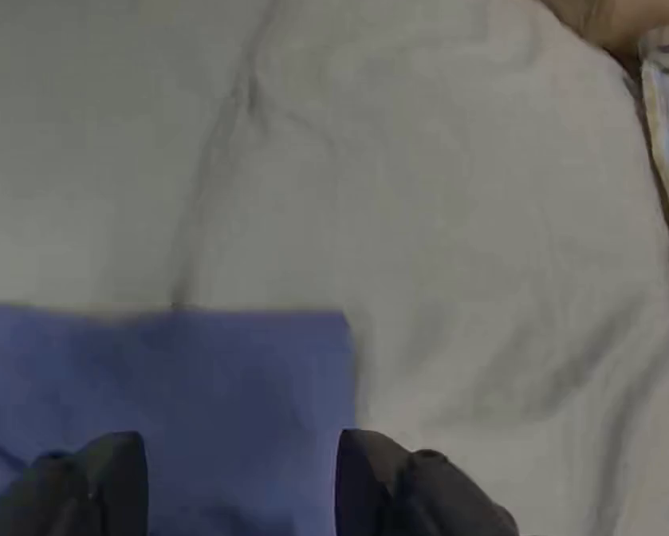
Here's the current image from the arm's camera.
Question: What distance separates the point at (417, 122) from the point at (328, 277) (cm)? Round it. Write numbers in words.
Answer: fifteen centimetres

Question: Distance of the point at (281, 151) from the lens (cm)? Round it. Write numbers in words.
Answer: thirty centimetres

Question: The point at (104, 204) from the point at (5, 285), distance (cm)? Round it. Write numbers in words.
Answer: eight centimetres

Question: Work out how far the point at (281, 151) is from the point at (73, 34). Use cm. Round it. Write numbers in words.
Answer: thirty-one centimetres

Question: Is the point at (73, 34) nearer to the point the photo was taken from than the point at (328, 277)? (yes/no)
Answer: no

Question: The point at (417, 122) is further than the point at (435, 376) by how much (cm)? Round it. Write numbers in words.
Answer: eleven centimetres

Question: Check whether the distance from the camera to the point at (104, 204) is below 53 centimetres. (yes/no)
Answer: yes

